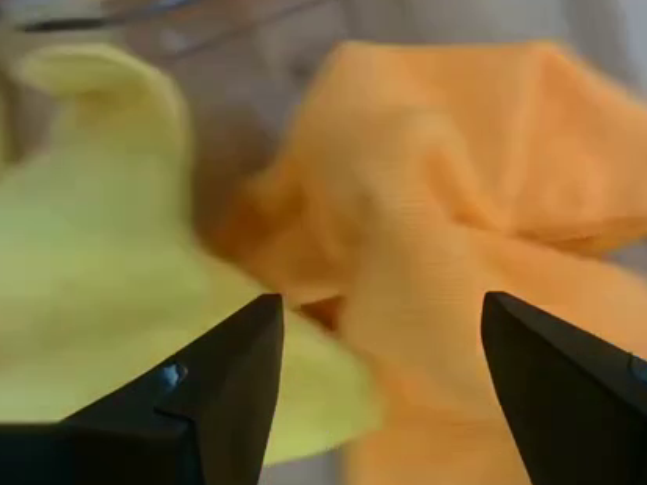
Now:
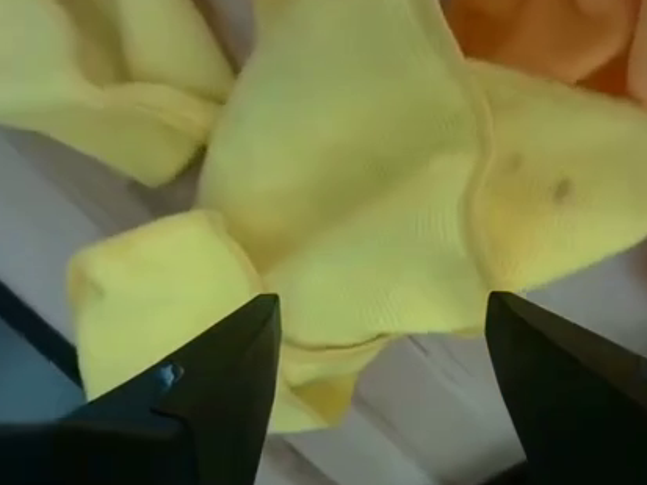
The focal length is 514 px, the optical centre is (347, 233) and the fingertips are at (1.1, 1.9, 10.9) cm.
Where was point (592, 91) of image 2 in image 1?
[312, 315]
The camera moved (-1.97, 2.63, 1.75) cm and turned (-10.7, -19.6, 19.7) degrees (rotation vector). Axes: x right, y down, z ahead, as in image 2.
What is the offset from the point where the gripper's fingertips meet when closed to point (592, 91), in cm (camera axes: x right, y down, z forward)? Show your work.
Match in image 1: (312, 315)
Lens distortion: small
Without the rotation = (312, 315) rotated by (10.7, 19.6, -19.7) degrees = (502, 197)
Disparity in y = 197 - 91 = 106 px
Pixels from centre = 197 - 233 = -36 px
Depth = (focal length * move down - pixels from centre * move ahead) / disparity = (514 * 2.63 - (-36) * 1.75) / 106 = (1351.82 - (-63)) / 106 = 1414.82 / 106 = 13.3 cm
Right of the camera = (x - centre x) * depth / focal length = (592 - 347) * 13.3 / 514 = 6.3 cm
Down from the camera = (y - centre y) * depth / focal length = (91 - 233) * 13.3 / 514 = -3.7 cm
From the fingertips = (right, down, depth) - fingertips = (6.3, -3.7, 13.3) - (1.1, 1.9, 10.9) = (5.2, -5.6, 2.4) cm
Would the fingertips close on that exact spot? no
